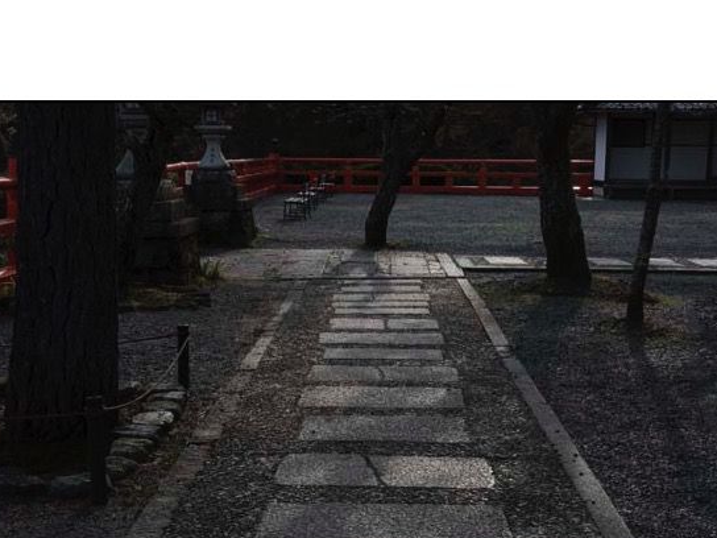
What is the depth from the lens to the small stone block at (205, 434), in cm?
637.1
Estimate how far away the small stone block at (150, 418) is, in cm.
644.1
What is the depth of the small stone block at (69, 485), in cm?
535.2
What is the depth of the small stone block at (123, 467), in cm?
562.9
